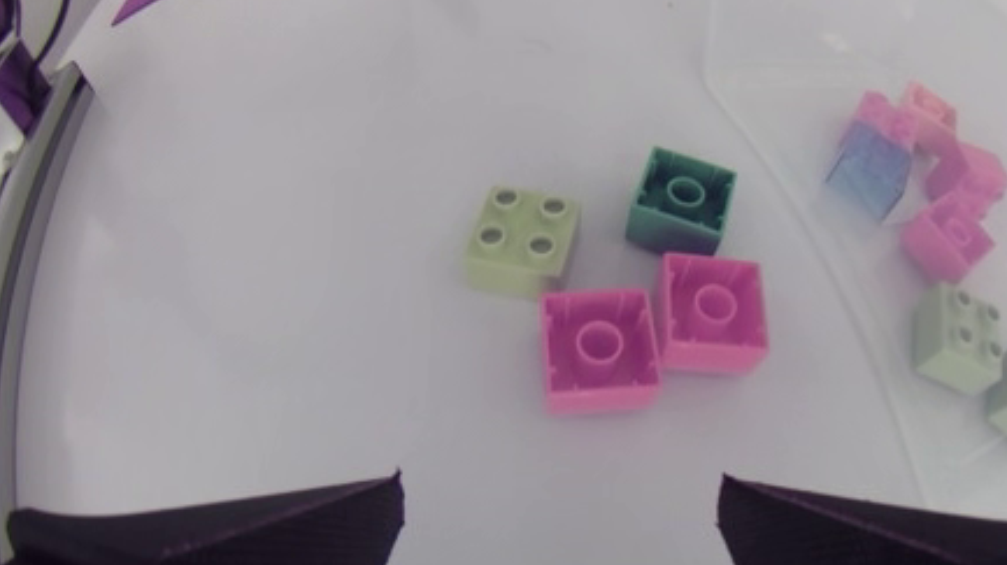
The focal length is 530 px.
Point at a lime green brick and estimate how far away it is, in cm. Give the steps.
Location: (519, 252)
Edge pixels: (474, 234), (567, 253)
Size in the image = √((567 − 474)² + (253 − 234)²) = 95 px
Actual size ≈ 3.0 cm
Depth = focal length × actual size / size in the image = 530 × 3.0 / 95 = 16.7 cm
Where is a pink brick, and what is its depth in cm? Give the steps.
Location: (601, 368)
Edge pixels: (597, 291), (603, 409)
Size in the image = √((603 − 597)² + (409 − 291)²) = 118 px
Actual size ≈ 3.4 cm
Depth = focal length × actual size / size in the image = 530 × 3.4 / 118 = 15.3 cm
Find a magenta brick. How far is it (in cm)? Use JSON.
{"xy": [947, 242], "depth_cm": 16.4}
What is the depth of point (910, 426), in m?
0.16
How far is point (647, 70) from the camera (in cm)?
23.0
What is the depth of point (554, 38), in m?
0.24
